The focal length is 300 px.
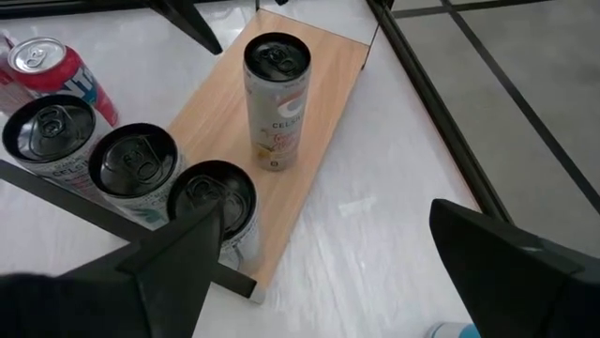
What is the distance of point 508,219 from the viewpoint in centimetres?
39.8

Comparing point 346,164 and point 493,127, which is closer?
point 346,164

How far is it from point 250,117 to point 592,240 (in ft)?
5.500

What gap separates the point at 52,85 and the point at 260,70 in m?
0.250

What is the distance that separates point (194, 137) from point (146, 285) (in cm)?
32.9

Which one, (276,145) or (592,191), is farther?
(592,191)

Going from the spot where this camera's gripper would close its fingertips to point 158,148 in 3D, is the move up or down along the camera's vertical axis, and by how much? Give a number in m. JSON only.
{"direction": "up", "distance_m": 0.031}

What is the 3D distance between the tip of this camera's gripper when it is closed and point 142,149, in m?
0.149

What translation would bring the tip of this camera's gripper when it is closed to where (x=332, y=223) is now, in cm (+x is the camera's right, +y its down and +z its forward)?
(3.2, 5.4, 28.2)

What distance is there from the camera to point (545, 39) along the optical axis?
1.933 m

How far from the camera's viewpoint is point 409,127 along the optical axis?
47.2 centimetres

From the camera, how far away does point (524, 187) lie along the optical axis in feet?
4.568

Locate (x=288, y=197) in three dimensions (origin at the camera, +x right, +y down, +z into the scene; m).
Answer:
(-0.013, 0.035, 0.351)

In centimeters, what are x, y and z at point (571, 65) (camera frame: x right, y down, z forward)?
(165.9, -62.1, 183.4)

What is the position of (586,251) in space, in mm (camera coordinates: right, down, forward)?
(1201, 350, 1260)

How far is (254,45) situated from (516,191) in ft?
5.056

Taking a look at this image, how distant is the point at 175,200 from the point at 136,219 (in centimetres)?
4.3

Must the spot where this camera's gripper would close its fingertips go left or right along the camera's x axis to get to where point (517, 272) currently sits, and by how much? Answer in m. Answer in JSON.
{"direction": "right", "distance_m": 0.039}

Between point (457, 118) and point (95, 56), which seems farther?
point (457, 118)

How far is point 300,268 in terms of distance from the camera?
363 mm

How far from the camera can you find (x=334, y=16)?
58.3 cm

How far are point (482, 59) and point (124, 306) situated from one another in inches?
85.67

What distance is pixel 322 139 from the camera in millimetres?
391

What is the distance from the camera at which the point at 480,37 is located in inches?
74.81

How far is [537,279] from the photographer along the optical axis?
63 mm

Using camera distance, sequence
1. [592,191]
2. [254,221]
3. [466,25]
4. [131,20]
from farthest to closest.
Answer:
[466,25] → [592,191] → [131,20] → [254,221]

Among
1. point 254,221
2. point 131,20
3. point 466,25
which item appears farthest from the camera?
point 466,25
